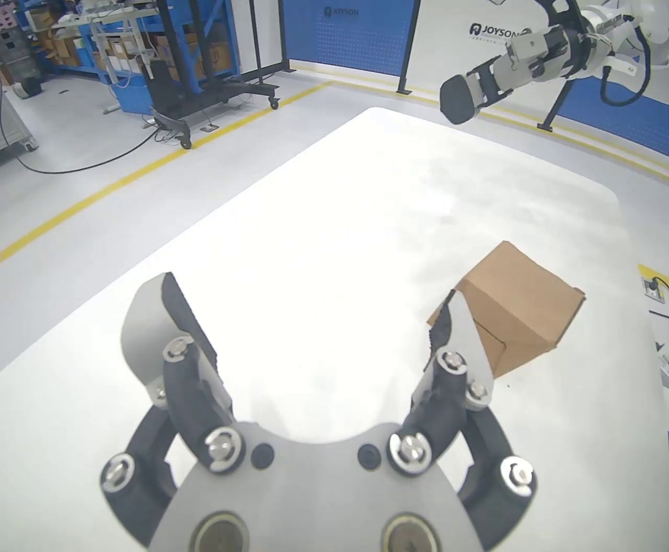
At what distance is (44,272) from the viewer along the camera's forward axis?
3.524 ft

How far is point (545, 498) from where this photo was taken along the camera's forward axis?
0.580 ft

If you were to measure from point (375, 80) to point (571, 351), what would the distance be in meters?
3.361

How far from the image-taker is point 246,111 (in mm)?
2207

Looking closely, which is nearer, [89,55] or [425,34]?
[425,34]

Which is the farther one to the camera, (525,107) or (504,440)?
(525,107)

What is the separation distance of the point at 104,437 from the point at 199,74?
2.892 metres

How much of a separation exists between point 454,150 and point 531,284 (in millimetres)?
439

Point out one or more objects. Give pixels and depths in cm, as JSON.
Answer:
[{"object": "carton", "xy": [515, 314], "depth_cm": 19.2}]

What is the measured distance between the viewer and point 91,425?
0.631 ft

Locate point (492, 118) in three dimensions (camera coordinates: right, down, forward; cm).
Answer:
(167.2, -156.8, 230.0)

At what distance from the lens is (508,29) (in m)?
1.818

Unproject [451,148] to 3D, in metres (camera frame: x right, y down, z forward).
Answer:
(0.287, -0.289, 0.532)

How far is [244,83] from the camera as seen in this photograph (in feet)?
7.231

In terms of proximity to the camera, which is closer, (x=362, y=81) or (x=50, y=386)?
(x=50, y=386)

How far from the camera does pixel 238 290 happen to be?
283mm

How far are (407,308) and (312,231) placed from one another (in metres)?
0.164

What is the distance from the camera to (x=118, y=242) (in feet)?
3.918
